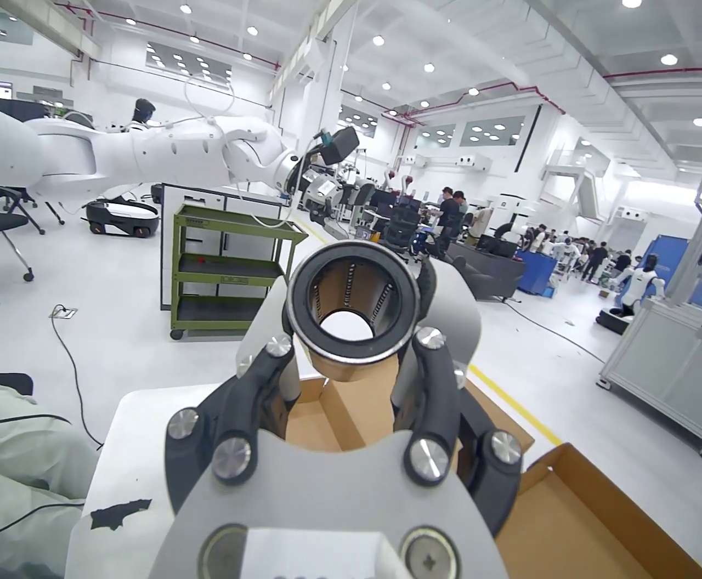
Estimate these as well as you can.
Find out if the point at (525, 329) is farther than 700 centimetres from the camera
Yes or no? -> No.
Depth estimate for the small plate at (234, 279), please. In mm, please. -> Roughly 1502 millimetres.
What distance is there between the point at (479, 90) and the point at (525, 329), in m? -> The distance is about 5.134 metres.
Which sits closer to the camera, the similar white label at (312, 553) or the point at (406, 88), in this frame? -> Going with the similar white label at (312, 553).
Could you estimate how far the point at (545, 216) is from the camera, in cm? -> The depth is 503.9 centimetres.
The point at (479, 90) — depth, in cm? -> Depth: 514.7 centimetres.
